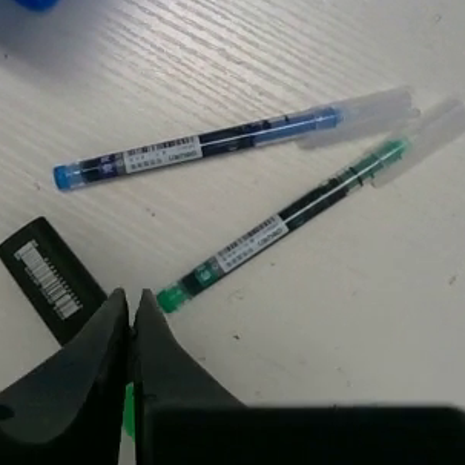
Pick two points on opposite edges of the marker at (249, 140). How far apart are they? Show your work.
Real size ~ 14.3 cm
Edges: (55, 184), (412, 105)
Size in the image = sqrt((412 - 55)**2 + (184 - 105)**2) = 366 px
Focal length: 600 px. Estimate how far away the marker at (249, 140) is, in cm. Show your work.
Distance = focal length * real size / size in the image = 600 * 14.3 / 366 = 23.4 cm
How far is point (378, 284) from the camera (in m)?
0.244
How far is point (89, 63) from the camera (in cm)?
23.3
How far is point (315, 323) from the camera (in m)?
0.246
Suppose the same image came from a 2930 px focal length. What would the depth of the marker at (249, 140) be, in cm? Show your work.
Distance = focal length * real size / size in the image = 2930 * 14.3 / 366 = 114.5 cm
